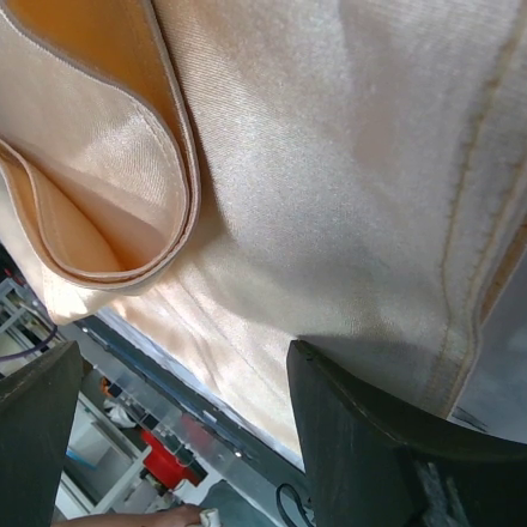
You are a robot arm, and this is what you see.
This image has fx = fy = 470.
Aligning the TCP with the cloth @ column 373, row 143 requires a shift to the right.
